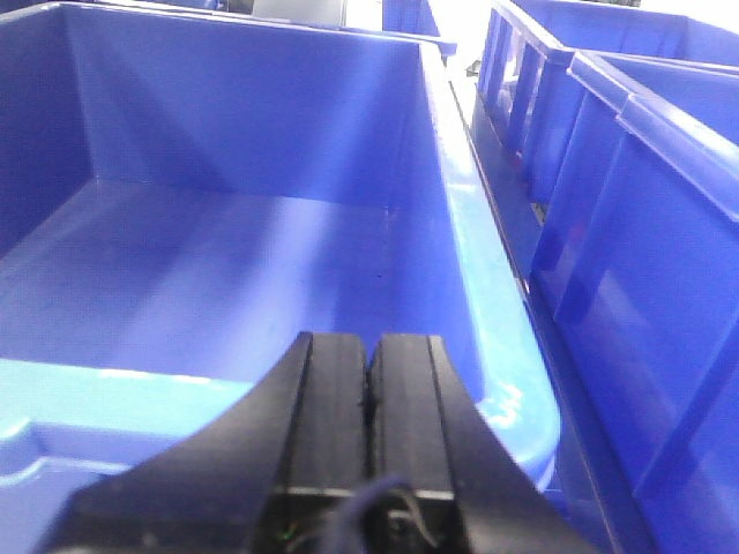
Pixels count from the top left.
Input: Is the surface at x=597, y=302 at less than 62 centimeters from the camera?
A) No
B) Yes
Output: B) Yes
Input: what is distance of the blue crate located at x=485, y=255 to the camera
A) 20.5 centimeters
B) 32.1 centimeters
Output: A) 20.5 centimeters
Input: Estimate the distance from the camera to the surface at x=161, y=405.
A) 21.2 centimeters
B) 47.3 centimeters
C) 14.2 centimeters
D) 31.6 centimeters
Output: C) 14.2 centimeters
